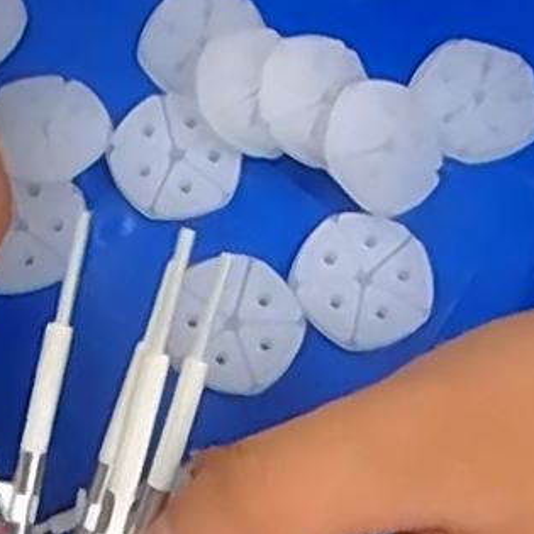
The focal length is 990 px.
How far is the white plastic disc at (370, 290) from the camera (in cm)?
27.9
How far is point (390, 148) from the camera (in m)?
0.282
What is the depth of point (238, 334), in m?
0.275
